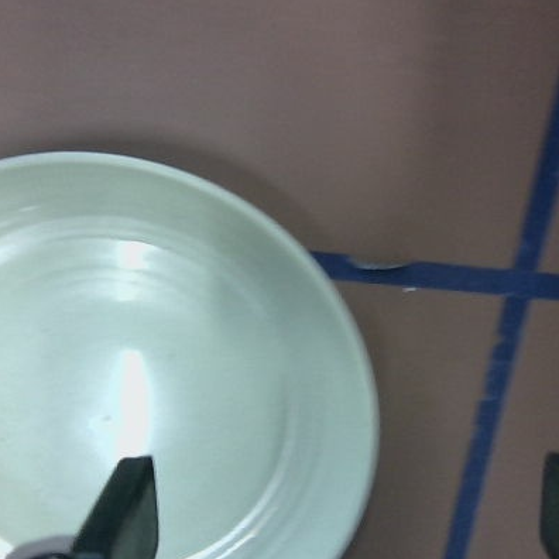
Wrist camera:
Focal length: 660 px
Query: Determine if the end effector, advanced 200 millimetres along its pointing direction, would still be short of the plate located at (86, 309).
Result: no
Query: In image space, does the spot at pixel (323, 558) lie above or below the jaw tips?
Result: below
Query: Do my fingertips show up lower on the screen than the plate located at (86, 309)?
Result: yes
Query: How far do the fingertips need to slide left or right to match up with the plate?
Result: left by 88 millimetres
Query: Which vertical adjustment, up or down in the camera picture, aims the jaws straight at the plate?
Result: up
